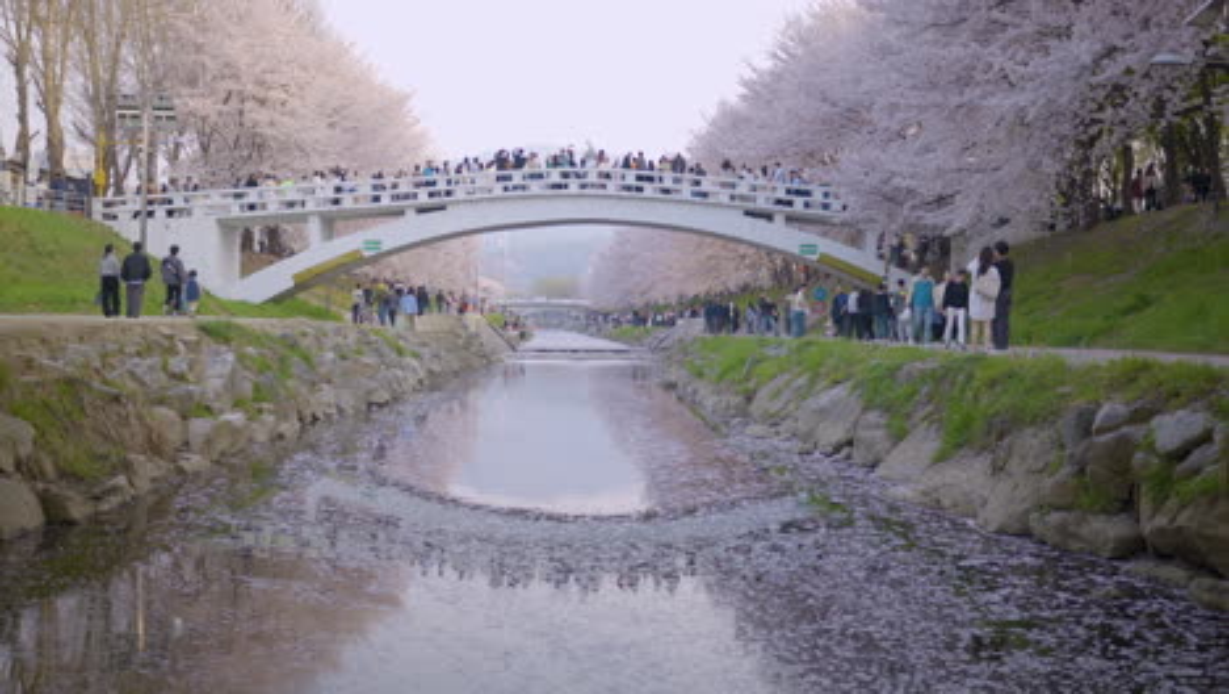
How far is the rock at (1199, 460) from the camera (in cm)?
792.6
